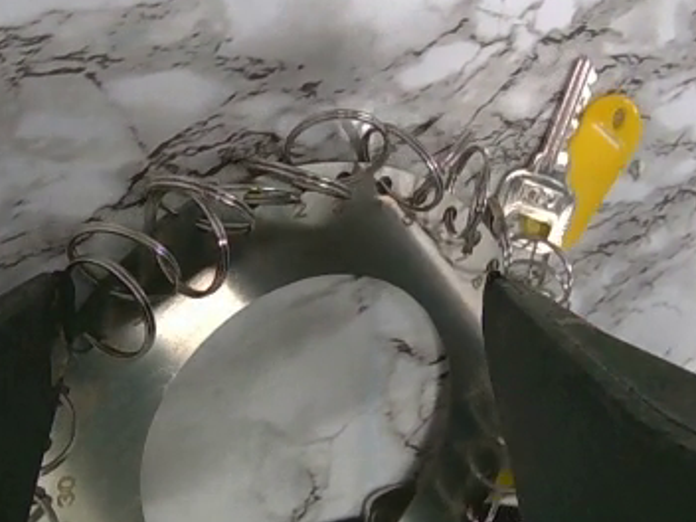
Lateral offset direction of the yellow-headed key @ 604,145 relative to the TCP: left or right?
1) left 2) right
2)
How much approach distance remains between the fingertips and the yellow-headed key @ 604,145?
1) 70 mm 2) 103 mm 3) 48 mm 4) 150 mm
1)
